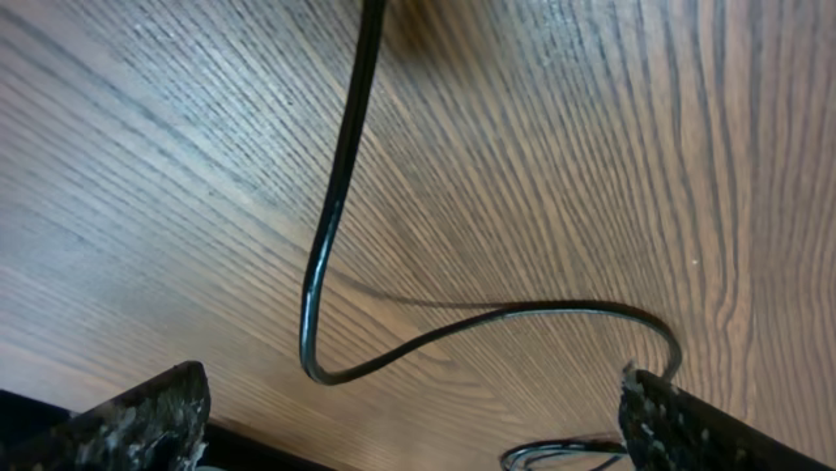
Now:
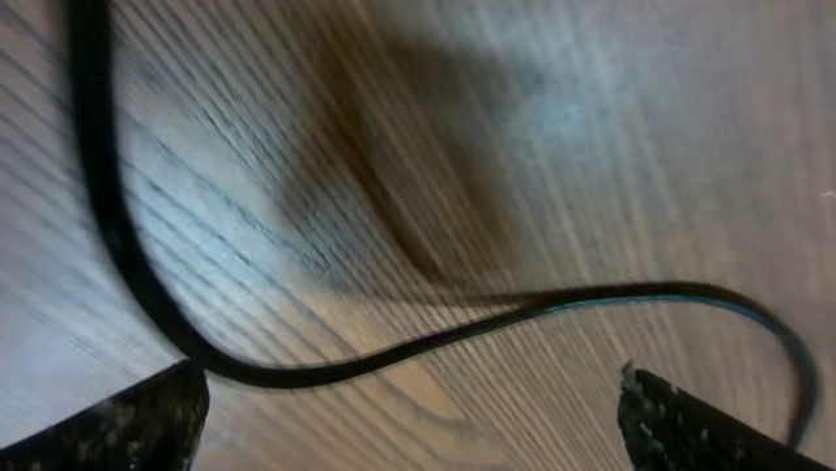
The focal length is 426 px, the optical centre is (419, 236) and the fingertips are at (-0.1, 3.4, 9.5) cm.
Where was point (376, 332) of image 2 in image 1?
[399, 320]
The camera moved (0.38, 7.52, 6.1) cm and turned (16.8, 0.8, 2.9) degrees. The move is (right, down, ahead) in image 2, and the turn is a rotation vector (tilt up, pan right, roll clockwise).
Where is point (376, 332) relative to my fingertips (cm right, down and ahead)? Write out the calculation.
Match in image 1: (399, 320)
Lens distortion: small
Without the rotation = (399, 320) rotated by (-16.8, -0.8, -2.9) degrees = (399, 463)
Parallax in y = 463 − 332 = 131 px
Pixels from centre = 463 − 236 = 227 px
Depth = (focal length × move down − pixels from centre × move ahead) / parallax = (426 × 7.52 − 227 × 6.1) / 131 = (3203.52 − 1384.7) / 131 = 1818.82 / 131 = 13.9 cm
Right of the camera = (x − centre x) × depth / focal length = (376 − 419) × 13.9 / 426 = -1.4 cm
Down from the camera = (y − centre y) × depth / focal length = (332 − 236) × 13.9 / 426 = 3.1 cm
From the fingertips = (right, down, depth) − fingertips = (-1.4, 3.1, 13.9) − (-0.1, 3.4, 9.5) = (-1.3, -0.3, 4.4) cm
Between the fingers? no
